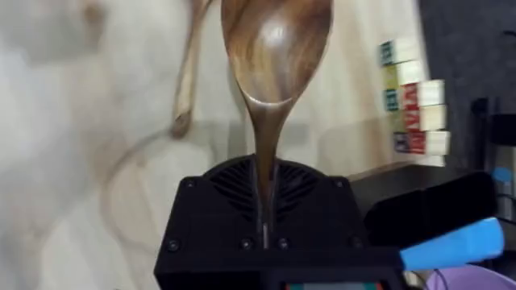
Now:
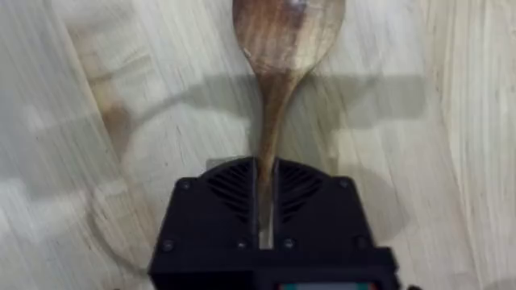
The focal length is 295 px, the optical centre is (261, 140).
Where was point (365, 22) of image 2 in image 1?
out of view
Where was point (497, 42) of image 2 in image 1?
out of view
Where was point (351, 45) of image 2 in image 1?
out of view
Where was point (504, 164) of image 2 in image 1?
[326, 59]
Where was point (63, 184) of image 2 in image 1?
[51, 57]
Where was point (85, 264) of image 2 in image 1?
[65, 114]
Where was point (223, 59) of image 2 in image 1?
out of view
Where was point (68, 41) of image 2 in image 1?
out of view
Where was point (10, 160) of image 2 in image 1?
[12, 38]
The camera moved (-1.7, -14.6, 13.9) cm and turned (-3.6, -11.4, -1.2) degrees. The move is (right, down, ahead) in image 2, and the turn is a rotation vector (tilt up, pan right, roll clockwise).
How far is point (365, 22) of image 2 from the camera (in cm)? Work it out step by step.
In image 1: out of view, so can't triangulate
Depth ~ 19.8 cm
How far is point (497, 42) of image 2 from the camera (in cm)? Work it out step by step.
In image 1: out of view, so can't triangulate
Depth ~ 20.2 cm
